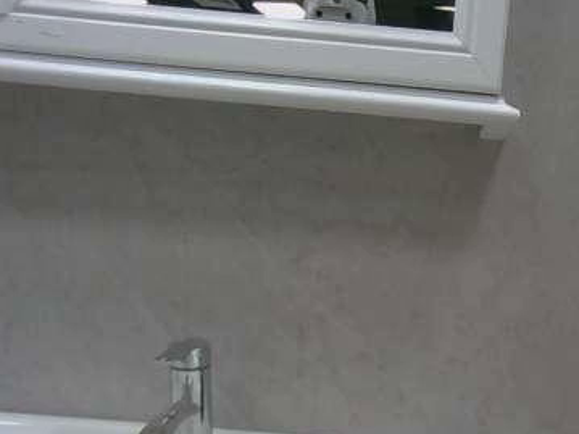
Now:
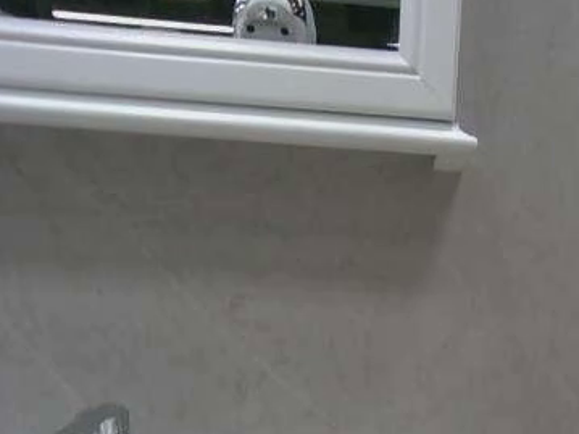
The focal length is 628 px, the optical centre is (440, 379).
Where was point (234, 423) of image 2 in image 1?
[297, 361]
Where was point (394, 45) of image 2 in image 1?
[449, 27]
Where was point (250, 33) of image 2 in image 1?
[319, 16]
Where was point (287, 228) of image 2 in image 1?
[348, 188]
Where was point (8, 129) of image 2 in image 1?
[112, 98]
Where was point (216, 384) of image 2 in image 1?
[283, 326]
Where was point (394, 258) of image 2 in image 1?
[441, 218]
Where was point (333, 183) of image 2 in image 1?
[389, 148]
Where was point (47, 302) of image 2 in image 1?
[140, 250]
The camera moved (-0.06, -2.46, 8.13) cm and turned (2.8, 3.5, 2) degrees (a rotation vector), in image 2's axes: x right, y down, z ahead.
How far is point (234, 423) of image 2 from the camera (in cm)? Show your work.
Match in image 1: (297, 361)
Lens distortion: small
Corrected for the turn = (297, 361) rotated by (-2.8, -3.5, -2) degrees = (256, 397)
Parallax in y = 397 - 423 = -26 px
Pixels from centre = 397 - 379 = 18 px
Depth = (focal length * move down - pixels from centre * move ahead) / parallax = (628 * (-2.46) - 18 * 8.13) / (-26) = (-1544.88 - 146.34) / (-26) = -1691.22 / (-26) = 65.0 cm
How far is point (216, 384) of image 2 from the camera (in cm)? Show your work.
Match in image 1: (283, 326)
Lens distortion: small
Corrected for the turn = (283, 326) rotated by (-2.8, -3.5, -2) degrees = (241, 362)
Parallax in x = 241 - 216 = 25 px
Pixels from centre = 241 - 440 = -199 px
Depth = (focal length * move right - pixels from centre * move ahead) / parallax = (628 * (-0.06) - (-199) * 8.13) / 25 = (-37.68 - (-1617.87)) / 25 = 1580.19 / 25 = 63.2 cm
